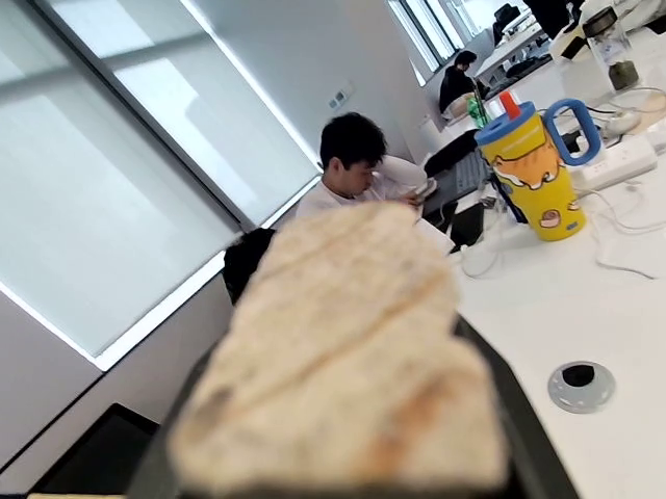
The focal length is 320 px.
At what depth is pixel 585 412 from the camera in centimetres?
28.8

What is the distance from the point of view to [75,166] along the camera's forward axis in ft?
5.416

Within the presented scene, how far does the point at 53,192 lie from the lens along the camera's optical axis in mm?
1566

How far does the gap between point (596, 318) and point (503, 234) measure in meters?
0.284

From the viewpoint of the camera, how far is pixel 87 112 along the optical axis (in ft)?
5.716

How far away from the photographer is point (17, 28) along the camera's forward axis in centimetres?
158.1

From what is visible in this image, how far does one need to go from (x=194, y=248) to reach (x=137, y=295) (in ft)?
1.352

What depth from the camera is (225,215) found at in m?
2.153

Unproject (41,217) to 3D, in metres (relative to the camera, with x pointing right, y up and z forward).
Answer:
(-1.433, 0.220, 1.512)

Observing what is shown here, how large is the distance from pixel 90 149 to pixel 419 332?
2233mm

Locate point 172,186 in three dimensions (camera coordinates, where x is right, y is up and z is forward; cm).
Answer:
(-103.7, 47.9, 196.3)

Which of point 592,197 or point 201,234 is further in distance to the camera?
point 201,234

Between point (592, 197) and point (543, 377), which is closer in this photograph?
point (543, 377)

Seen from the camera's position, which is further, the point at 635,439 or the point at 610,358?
the point at 610,358

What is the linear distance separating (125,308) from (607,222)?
1.964 meters

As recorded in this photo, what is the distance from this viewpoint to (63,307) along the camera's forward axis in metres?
1.501

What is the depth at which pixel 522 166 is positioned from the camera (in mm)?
443

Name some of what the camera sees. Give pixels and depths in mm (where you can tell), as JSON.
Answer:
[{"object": "yellow mug", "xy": [530, 172], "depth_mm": 444}, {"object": "cable grommet", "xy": [575, 385]}]
